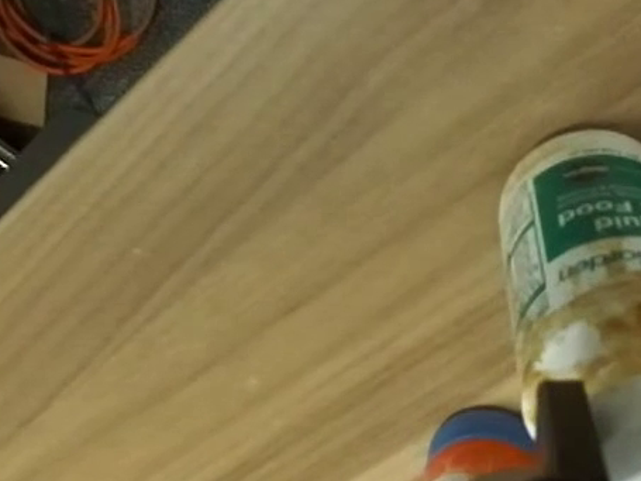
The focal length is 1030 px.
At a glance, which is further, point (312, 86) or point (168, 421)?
point (168, 421)

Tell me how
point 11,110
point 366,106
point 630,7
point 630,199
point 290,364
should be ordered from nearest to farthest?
point 630,199, point 630,7, point 366,106, point 290,364, point 11,110

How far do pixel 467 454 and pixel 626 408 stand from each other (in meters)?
0.113

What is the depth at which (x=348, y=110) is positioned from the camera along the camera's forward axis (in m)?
0.244

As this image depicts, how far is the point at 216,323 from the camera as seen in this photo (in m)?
0.283

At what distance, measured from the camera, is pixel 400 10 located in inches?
9.07

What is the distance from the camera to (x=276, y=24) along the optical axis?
0.779ft

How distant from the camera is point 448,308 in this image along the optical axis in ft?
0.875

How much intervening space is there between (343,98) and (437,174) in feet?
0.094

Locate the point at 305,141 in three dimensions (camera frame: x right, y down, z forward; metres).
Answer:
(-0.003, -0.023, 0.251)

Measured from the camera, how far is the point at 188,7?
1.376 meters

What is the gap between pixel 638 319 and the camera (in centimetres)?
16.7

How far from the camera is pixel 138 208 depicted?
26.8 centimetres

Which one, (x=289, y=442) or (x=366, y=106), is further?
(x=289, y=442)

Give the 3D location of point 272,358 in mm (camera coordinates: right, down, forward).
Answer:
(-13, 32, 285)

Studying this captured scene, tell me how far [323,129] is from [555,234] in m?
0.074

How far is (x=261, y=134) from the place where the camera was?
9.91 inches

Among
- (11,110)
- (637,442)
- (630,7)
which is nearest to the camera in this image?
(637,442)

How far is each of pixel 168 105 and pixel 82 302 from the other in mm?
65

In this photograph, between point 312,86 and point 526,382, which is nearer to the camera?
point 526,382

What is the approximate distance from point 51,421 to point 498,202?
0.485 ft

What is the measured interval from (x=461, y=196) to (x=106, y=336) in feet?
0.350

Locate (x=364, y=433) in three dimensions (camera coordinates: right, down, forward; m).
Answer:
(0.013, 0.055, 0.293)
